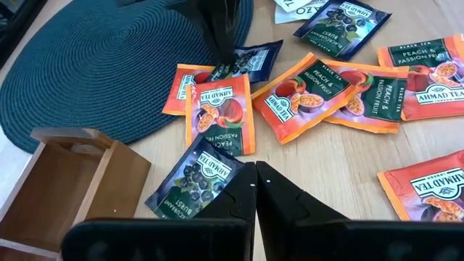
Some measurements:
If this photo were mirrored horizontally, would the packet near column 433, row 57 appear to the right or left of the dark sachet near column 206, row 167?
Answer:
left
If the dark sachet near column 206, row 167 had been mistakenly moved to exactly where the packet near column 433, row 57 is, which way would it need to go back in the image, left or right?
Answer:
left
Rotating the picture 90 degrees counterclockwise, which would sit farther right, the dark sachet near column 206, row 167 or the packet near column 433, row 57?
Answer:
the dark sachet
